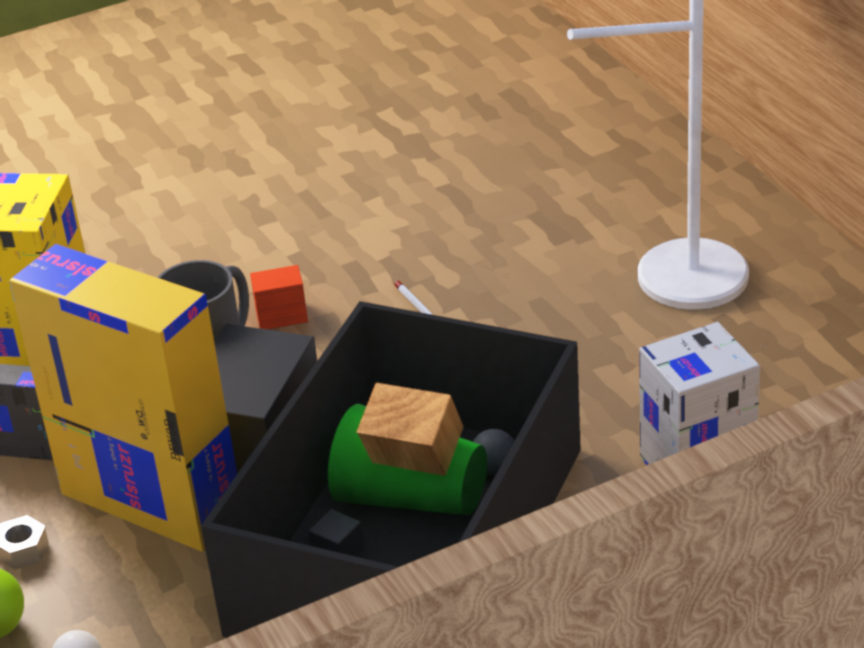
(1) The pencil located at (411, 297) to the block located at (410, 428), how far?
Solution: 0.35 m
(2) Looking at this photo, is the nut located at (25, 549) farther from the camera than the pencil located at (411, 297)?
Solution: No
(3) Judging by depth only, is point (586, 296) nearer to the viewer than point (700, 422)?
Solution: No
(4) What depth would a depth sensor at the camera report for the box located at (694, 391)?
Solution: 1.56 m
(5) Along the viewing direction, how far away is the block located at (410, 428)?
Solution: 1.54 m
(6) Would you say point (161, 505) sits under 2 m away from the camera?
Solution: Yes
